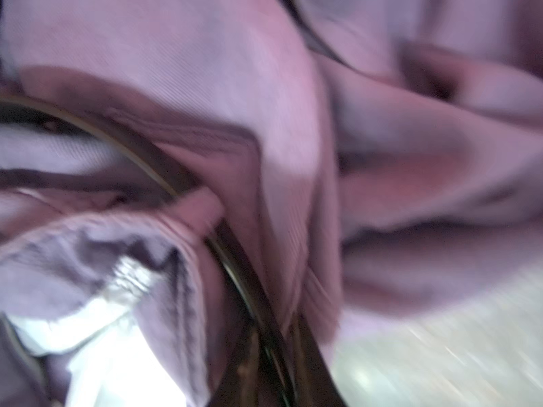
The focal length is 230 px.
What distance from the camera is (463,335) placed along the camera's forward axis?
135 mm

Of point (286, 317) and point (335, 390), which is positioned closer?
point (335, 390)

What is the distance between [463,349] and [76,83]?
23.2 centimetres

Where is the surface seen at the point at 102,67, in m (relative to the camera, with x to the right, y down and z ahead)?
(-0.065, -0.049, 0.089)

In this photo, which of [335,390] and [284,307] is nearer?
[335,390]

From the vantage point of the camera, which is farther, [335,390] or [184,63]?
[184,63]

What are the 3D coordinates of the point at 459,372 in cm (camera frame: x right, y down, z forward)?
(11.2, 9.4, 13.4)

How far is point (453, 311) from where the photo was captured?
135 mm

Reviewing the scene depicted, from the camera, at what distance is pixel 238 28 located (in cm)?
8.0

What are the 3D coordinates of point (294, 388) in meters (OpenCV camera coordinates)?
(0.006, 0.046, 0.061)

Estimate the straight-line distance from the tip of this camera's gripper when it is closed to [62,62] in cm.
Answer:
13.2

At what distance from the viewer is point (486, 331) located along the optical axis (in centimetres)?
13.4

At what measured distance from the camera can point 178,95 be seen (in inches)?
3.49

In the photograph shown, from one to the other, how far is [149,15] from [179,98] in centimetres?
2.8

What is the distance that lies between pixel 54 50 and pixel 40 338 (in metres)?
0.108

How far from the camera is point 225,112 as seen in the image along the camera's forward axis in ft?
0.291

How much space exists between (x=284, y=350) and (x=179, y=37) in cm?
10.9

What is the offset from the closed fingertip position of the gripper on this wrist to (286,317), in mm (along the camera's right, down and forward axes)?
(4, -10, -9)

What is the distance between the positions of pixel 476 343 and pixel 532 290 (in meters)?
0.045

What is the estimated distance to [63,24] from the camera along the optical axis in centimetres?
8.8

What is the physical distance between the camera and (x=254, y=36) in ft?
0.261

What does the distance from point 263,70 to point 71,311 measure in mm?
107

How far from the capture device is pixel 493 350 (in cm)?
13.4
